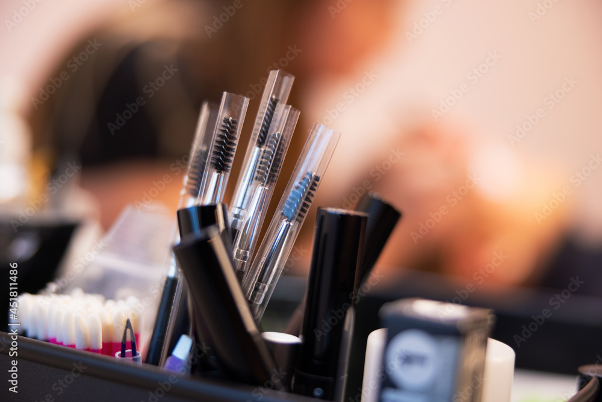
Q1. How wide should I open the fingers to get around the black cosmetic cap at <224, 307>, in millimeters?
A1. 17 mm.

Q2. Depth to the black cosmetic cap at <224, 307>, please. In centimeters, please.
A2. 22.5 cm.

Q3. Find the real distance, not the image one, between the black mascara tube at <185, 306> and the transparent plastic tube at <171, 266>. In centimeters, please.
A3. 2.4 cm.

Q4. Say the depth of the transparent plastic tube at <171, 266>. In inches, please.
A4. 11.2 in.

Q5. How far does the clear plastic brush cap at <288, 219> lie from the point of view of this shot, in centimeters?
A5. 27.3 cm.

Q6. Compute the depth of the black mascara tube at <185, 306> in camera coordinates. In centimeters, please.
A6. 27.0 cm.

